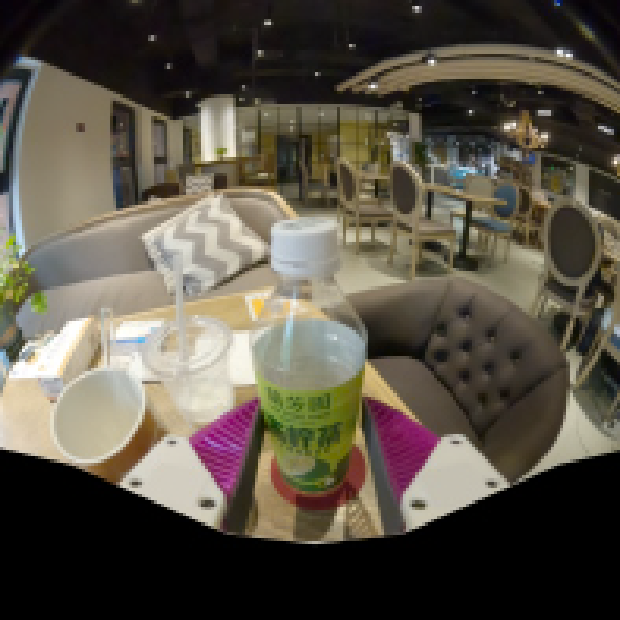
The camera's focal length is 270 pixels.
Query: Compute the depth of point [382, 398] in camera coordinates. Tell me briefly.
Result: Seen from the camera, point [382, 398] lies at a depth of 0.305 m.
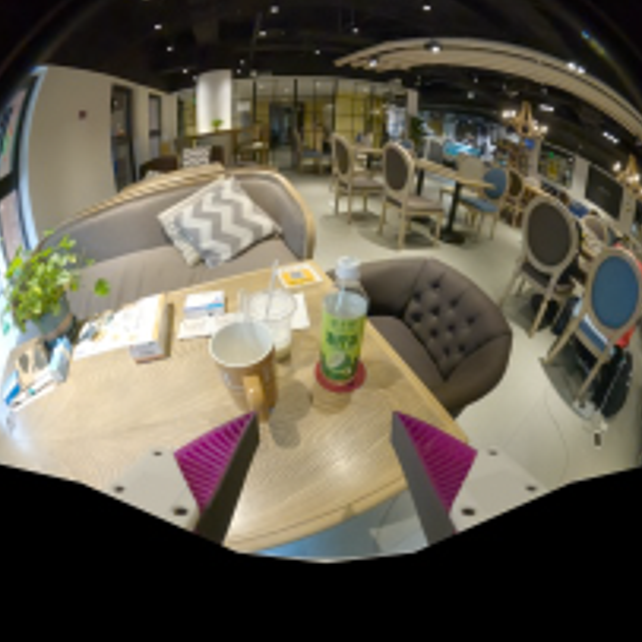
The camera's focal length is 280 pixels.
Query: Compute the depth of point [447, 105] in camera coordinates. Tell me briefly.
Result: Seen from the camera, point [447, 105] lies at a depth of 4.603 m.
